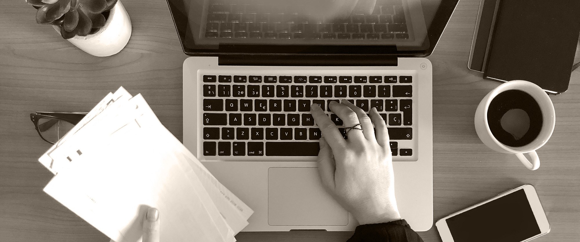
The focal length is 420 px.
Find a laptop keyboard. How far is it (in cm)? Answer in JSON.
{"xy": [290, 116], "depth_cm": 54.9}
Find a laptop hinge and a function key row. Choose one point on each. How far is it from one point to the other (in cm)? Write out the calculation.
Laptop hinge: at (304, 59), depth ~ 55.0 cm
Function key row: at (305, 78), depth ~ 55.2 cm
Difference across the image ~ 2.5 cm
Depth difference = 55.2 - 55.0 = 0.2 cm
Distance = sqrt(difference across the image**2 + depth difference**2) = sqrt(2.5**2 + 0.2**2) = 2.5 cm
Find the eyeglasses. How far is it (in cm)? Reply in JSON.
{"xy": [55, 124], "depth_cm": 56.1}
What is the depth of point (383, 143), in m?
0.539
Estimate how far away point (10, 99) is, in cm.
56.1
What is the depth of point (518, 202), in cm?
55.3
